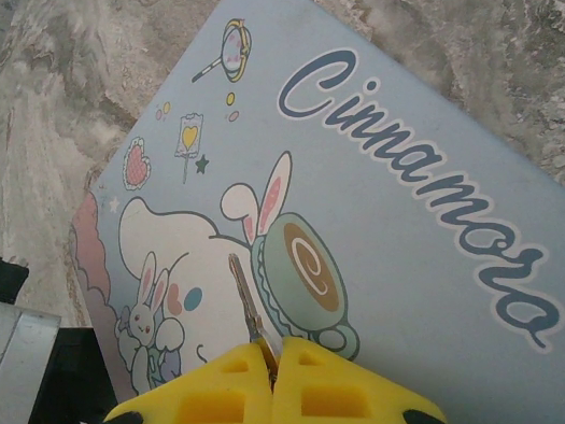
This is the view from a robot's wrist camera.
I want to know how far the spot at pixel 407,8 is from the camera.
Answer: 18.2 cm
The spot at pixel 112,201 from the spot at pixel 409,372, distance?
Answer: 12.8 cm
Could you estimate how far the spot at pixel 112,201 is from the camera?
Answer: 16.5 cm
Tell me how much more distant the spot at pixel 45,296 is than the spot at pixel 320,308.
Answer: 21.6 cm
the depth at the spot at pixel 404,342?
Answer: 8.9 cm
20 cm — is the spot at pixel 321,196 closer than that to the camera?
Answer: yes
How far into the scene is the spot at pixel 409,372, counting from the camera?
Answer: 8.7 cm
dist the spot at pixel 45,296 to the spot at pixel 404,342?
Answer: 31.2 cm
